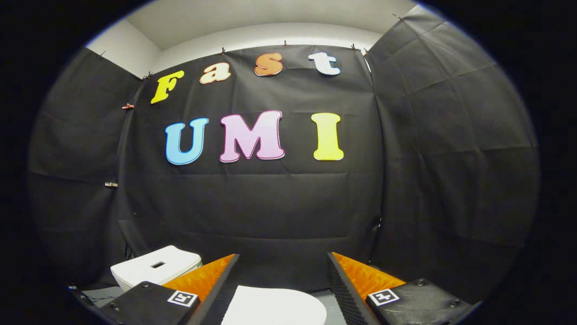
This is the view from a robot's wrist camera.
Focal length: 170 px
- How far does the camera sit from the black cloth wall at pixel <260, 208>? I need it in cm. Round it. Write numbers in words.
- Ninety-one centimetres.
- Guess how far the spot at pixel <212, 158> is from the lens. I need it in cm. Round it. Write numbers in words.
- Ninety-five centimetres.
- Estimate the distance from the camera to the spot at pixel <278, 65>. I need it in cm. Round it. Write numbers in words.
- One hundred five centimetres.
